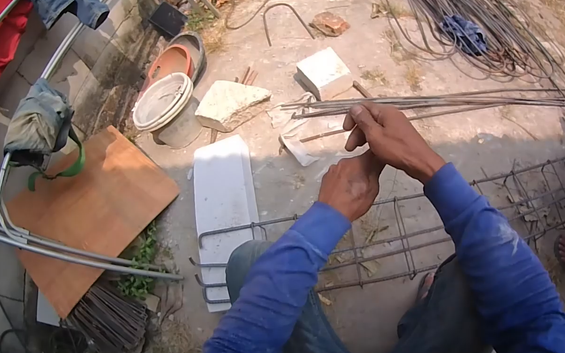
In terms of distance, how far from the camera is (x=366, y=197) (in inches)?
15.69

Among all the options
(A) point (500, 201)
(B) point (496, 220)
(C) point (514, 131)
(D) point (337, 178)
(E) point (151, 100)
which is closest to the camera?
(B) point (496, 220)

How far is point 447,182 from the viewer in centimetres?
29.5

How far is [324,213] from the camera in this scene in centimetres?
40.0

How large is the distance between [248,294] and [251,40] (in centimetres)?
139.3

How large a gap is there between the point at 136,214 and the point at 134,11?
1.226m

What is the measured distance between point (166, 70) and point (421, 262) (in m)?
1.536

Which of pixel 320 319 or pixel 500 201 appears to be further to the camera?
pixel 500 201

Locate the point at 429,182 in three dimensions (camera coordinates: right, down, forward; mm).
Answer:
(175, 7, 315)

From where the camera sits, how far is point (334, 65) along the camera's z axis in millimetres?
1077

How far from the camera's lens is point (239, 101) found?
1.115 meters

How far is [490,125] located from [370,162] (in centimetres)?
80.4

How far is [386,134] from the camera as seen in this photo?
13.44 inches

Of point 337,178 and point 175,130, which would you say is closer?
point 337,178

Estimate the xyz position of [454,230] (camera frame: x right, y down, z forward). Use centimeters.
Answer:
(20.4, 6.5, 29.8)

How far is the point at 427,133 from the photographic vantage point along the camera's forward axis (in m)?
0.939

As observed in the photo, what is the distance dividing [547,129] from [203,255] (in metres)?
1.370

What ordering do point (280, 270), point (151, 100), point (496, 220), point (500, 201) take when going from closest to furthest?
point (496, 220) → point (280, 270) → point (500, 201) → point (151, 100)

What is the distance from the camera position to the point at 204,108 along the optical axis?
3.759 feet

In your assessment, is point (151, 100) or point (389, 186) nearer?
point (389, 186)

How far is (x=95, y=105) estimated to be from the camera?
122.3 centimetres

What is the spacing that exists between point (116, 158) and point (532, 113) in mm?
1734

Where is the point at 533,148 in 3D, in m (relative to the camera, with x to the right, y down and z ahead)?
(0.933, -0.118, 0.781)
